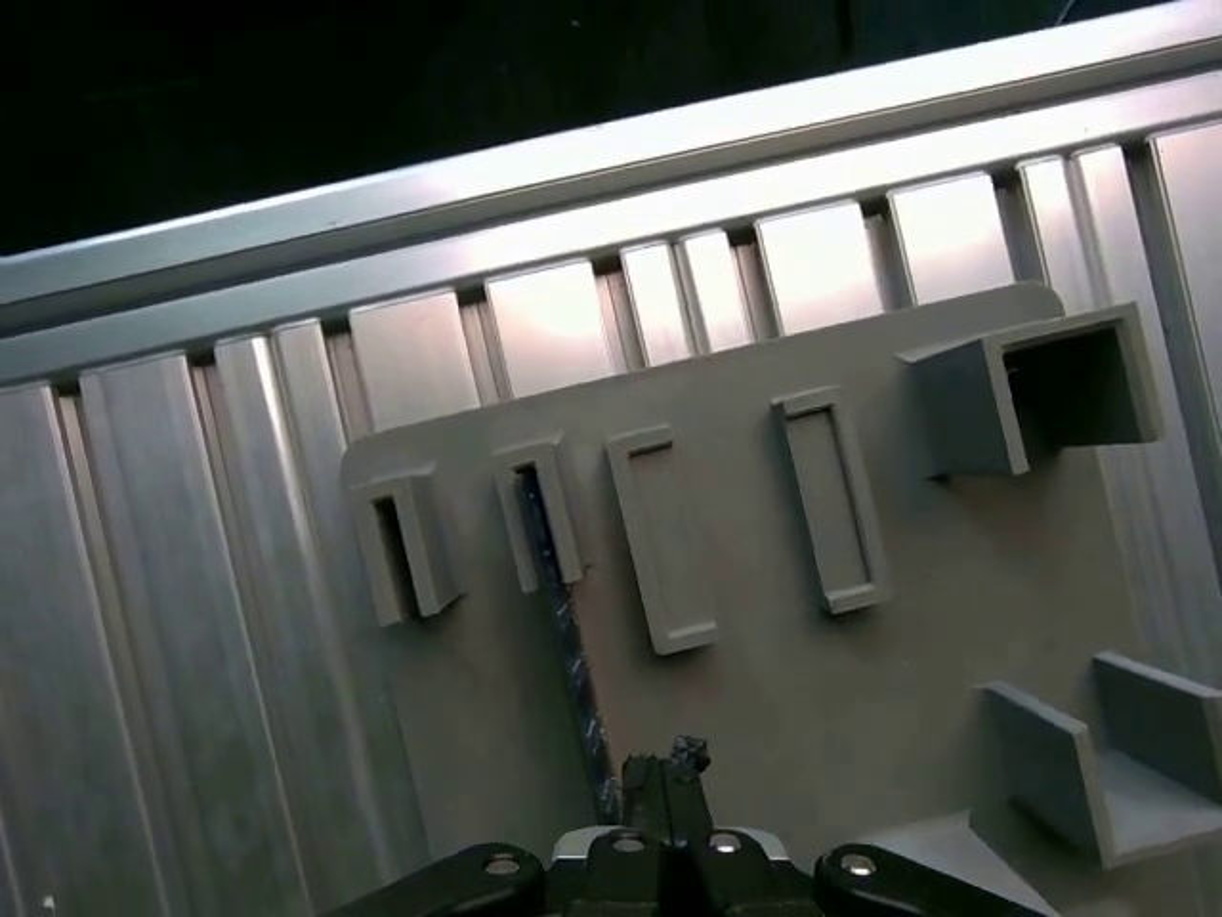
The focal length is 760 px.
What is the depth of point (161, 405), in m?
0.213
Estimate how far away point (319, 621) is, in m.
0.213
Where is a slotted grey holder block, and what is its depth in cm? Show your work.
Pixel: (1135, 797)
Edges: (1094, 661), (1144, 856)
Size in pixels = √((1144 - 1094)² + (856 - 661)²) = 201 px
Physical size ≈ 5.3 cm
Depth = focal length · physical size / size in pixels = 760 · 5.3 / 201 = 20.0 cm
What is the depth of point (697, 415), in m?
0.210
